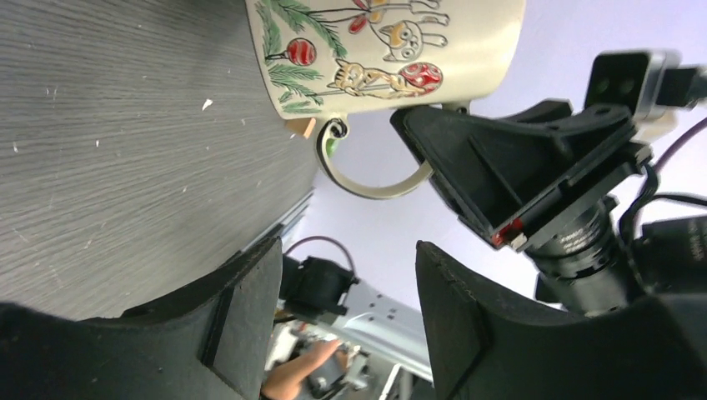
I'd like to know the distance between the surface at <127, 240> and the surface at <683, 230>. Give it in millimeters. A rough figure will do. 330mm.
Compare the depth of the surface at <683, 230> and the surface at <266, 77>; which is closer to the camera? The surface at <266, 77>.
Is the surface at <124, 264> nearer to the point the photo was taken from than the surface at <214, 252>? Yes.
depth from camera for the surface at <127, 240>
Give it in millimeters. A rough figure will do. 211mm.
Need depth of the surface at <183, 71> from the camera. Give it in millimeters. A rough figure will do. 192mm.
